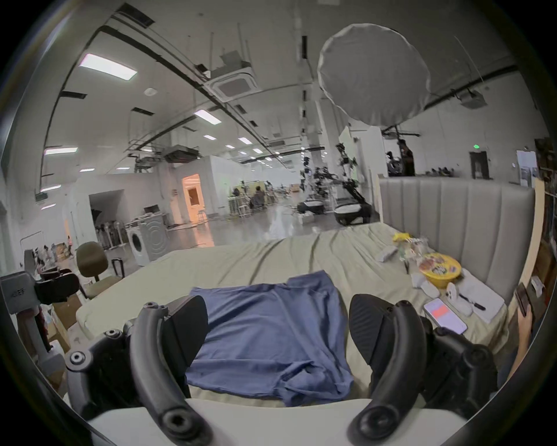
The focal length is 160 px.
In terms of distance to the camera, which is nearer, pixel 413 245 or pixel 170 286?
pixel 413 245

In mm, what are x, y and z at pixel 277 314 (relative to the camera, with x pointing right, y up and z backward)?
(-3, -292, -480)

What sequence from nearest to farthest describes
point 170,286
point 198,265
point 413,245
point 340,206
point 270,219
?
point 413,245 → point 170,286 → point 198,265 → point 340,206 → point 270,219

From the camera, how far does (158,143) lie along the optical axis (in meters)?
6.01

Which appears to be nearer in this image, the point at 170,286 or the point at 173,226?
the point at 170,286

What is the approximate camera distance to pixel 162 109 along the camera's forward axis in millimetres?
4557

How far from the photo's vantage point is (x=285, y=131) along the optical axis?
7849 millimetres

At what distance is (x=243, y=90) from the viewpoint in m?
2.90

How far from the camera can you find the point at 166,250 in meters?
2.61

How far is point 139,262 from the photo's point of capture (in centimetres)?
230.3

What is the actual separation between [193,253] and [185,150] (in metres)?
6.90

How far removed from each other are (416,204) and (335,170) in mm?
5451

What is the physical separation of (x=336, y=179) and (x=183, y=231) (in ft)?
18.72

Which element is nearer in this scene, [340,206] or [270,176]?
[340,206]

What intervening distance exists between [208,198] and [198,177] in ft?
3.85

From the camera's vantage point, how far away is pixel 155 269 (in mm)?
978

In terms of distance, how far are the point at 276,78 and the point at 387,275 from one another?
23.367ft

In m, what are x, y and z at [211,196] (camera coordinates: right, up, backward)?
(-3.170, 1.251, -7.250)

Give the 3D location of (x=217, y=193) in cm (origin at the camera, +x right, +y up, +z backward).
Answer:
(-282.1, 137.0, -722.0)

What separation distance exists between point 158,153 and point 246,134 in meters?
4.43

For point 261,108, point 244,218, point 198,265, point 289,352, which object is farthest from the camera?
point 261,108

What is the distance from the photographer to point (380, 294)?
0.46 m

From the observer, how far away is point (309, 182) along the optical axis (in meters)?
4.07
